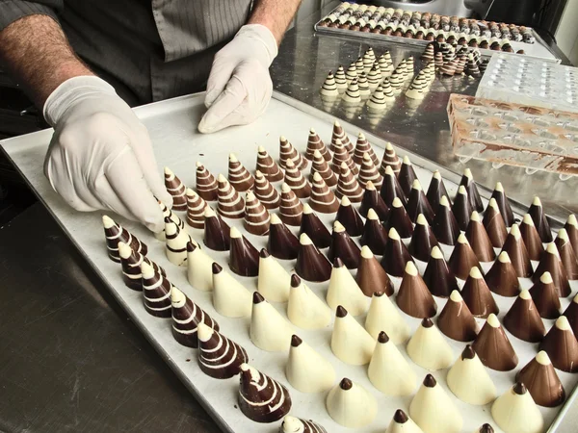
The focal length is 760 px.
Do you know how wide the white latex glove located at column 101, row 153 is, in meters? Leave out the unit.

0.10

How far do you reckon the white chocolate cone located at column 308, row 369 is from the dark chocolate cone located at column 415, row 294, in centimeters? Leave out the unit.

12

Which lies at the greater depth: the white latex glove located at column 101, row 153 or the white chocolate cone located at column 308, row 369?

white latex glove

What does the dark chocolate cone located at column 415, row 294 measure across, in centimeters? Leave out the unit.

3

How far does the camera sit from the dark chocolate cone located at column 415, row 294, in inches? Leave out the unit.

24

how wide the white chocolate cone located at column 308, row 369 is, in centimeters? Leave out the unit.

3

